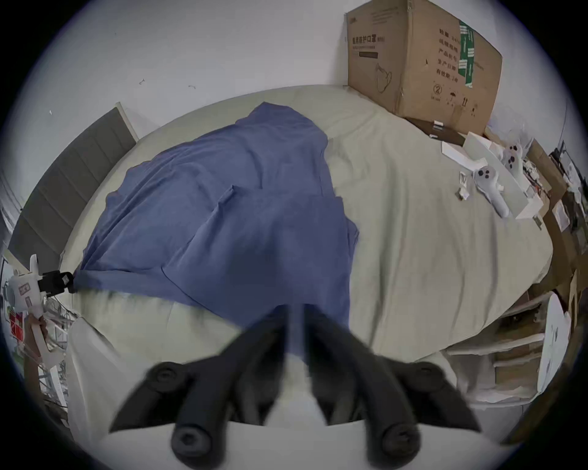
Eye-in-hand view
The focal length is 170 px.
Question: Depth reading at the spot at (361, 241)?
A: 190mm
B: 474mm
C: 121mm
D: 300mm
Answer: A

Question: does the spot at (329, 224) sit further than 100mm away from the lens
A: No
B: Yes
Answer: B

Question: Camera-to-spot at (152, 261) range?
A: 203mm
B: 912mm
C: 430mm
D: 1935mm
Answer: A

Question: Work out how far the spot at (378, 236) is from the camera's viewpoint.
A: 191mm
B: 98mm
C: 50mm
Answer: A

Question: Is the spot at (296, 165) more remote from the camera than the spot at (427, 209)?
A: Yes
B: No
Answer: A

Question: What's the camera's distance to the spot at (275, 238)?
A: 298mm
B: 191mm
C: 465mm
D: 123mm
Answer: B

